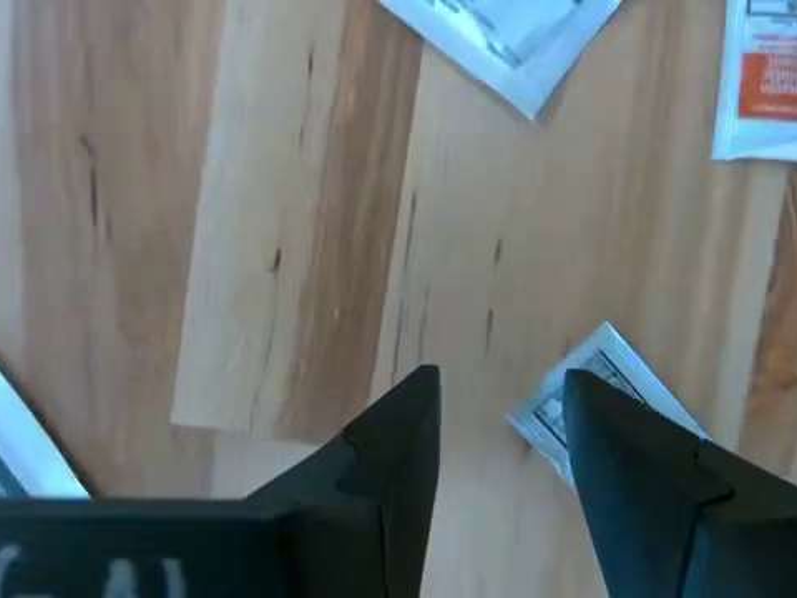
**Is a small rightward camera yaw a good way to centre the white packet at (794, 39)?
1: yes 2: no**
1

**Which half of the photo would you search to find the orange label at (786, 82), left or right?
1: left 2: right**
2

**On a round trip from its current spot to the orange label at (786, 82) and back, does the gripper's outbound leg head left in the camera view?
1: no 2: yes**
1

